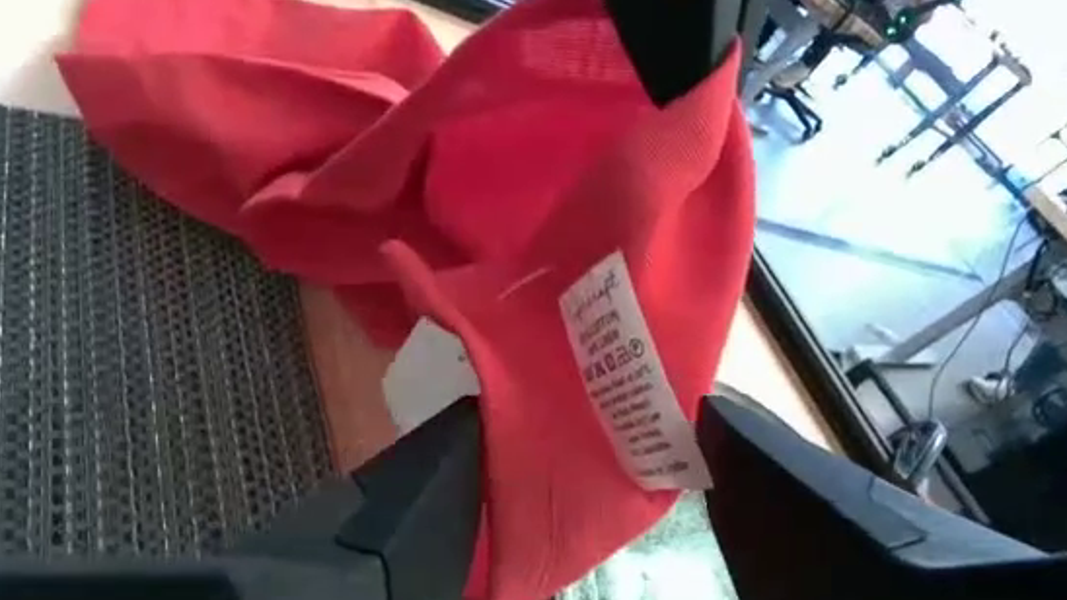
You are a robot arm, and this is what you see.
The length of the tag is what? around 1.5 inches
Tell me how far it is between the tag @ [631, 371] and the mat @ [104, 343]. around 7.0 inches
